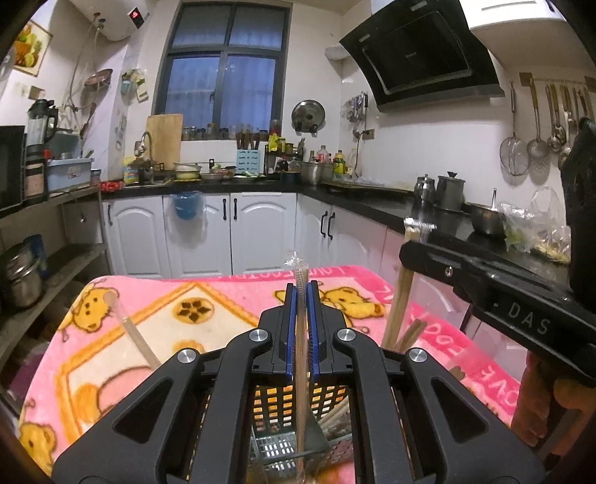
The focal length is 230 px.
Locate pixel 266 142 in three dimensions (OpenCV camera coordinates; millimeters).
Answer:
(-262, -799, 1804)

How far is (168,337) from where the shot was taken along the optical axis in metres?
0.330

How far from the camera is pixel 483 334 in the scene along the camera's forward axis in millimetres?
343

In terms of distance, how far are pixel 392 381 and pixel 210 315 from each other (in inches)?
16.61

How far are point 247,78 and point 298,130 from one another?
0.717 metres

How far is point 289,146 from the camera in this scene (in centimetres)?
178.8

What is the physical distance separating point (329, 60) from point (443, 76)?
4.619ft

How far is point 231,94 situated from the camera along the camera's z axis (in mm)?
1698

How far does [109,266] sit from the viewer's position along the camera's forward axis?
110.1 centimetres

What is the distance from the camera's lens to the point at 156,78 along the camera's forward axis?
1.312 m

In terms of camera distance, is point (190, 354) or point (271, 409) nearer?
point (190, 354)

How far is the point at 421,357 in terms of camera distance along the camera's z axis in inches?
2.43

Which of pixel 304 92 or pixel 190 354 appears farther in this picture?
pixel 304 92

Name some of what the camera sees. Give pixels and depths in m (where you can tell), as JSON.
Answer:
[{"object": "clear sleeve", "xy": [300, 272]}, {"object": "pink bear-print blanket", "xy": [224, 298], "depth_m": 0.478}, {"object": "black perforated utensil basket", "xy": [276, 406], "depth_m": 0.180}]

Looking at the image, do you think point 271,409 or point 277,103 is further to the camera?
point 277,103

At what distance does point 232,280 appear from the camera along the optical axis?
557 mm

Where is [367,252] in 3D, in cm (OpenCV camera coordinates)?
(24.5, 5.4, 78.4)

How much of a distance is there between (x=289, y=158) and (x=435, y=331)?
168.2 centimetres
